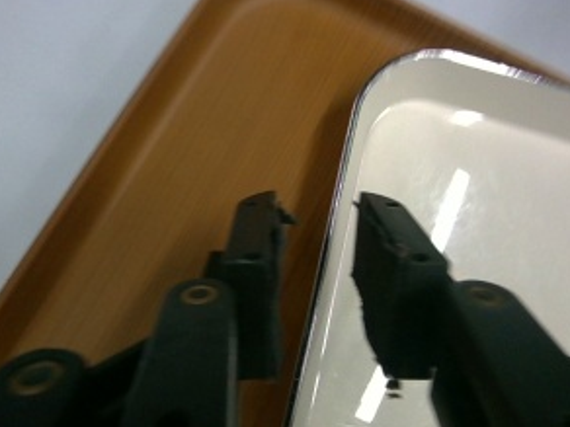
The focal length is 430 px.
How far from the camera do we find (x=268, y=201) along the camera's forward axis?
0.320 ft

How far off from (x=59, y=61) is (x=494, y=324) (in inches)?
6.04

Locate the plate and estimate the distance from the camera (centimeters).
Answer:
(549,223), 14.7 centimeters

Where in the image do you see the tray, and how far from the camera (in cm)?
(205, 127), 14.1 cm

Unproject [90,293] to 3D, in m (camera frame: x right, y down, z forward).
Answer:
(-0.058, 0.024, 0.124)

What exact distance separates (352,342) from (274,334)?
2.37 inches

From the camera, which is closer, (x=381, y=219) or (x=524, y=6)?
(x=381, y=219)

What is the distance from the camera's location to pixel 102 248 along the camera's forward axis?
12.8 centimetres

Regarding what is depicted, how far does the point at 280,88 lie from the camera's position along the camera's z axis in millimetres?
149

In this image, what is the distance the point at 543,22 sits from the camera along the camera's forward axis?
6.88 inches

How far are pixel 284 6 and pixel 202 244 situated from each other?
0.306 feet

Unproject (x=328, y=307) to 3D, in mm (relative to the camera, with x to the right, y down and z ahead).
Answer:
(14, 29, 132)

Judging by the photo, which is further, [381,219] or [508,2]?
[508,2]

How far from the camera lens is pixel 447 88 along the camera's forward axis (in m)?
0.149

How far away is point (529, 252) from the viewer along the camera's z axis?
5.65 inches

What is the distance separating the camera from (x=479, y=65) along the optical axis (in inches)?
5.61

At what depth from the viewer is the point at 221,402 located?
51mm

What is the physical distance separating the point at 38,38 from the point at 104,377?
0.134 metres

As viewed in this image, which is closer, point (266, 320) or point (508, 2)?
point (266, 320)
